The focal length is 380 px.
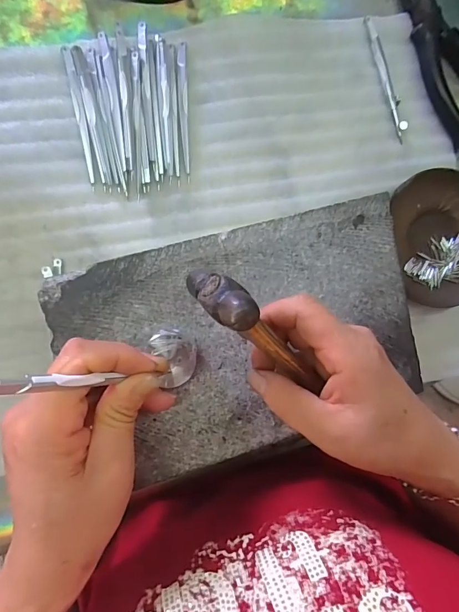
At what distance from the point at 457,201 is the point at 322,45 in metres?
0.179

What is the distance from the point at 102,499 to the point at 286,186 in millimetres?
261

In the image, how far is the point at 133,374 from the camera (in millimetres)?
196

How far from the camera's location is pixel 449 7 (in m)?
0.371

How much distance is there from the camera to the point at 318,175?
0.325 metres

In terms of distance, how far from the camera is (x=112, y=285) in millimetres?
246

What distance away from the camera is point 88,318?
245 mm

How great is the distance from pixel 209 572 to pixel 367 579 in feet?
0.280

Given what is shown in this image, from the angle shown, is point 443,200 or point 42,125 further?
point 443,200

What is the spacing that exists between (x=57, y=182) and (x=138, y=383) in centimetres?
18.4

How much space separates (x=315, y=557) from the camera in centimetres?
20.5

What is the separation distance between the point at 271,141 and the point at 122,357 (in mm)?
225

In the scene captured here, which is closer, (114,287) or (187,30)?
(114,287)

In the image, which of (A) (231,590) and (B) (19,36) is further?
(B) (19,36)

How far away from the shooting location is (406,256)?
1.105 feet

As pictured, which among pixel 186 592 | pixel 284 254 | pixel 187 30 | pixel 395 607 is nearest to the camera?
pixel 395 607

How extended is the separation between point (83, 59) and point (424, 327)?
1.194 ft

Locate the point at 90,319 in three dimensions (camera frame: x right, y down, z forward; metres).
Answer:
(-0.089, 0.008, 0.245)

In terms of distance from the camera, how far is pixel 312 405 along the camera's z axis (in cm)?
21.0

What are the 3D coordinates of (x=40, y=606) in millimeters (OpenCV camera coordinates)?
(-89, 142, 180)

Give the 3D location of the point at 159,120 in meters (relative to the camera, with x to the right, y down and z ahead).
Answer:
(-0.054, -0.145, 0.297)

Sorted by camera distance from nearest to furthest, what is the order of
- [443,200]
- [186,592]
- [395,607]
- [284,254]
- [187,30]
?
[395,607] → [186,592] → [284,254] → [187,30] → [443,200]

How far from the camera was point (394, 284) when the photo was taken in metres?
0.279
